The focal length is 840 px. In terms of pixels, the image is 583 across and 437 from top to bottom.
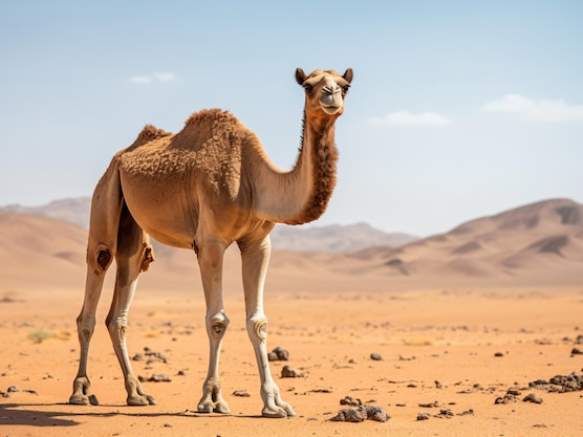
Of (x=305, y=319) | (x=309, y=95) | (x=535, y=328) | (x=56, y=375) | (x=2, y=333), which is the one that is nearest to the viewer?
(x=309, y=95)

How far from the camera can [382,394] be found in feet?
35.5

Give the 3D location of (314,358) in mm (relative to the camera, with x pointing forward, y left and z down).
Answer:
(16191, -436, 2716)

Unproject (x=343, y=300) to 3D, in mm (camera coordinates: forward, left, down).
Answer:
(57367, -3554, 5601)

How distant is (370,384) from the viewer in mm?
11992

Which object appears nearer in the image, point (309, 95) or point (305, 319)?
point (309, 95)

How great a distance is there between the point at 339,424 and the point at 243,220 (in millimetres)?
2332

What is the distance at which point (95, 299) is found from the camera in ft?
34.7

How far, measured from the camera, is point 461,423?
8315 millimetres

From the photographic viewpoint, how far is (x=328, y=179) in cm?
815

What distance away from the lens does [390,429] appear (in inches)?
316

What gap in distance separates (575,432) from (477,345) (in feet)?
39.7

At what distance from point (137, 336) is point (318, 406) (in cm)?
1322

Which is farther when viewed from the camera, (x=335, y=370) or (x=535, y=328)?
(x=535, y=328)

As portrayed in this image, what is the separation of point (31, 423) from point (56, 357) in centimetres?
796

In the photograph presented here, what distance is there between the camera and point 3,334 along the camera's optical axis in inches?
910

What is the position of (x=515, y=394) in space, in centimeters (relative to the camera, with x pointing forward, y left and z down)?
(1021, -273, 214)

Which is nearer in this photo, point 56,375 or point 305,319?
point 56,375

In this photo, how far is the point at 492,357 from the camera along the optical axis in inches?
618

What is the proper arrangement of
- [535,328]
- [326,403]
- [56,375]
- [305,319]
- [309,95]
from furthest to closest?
[305,319]
[535,328]
[56,375]
[326,403]
[309,95]

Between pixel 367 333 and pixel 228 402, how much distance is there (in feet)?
51.6

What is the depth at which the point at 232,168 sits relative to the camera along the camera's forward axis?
9020 millimetres

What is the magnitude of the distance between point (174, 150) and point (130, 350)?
965cm
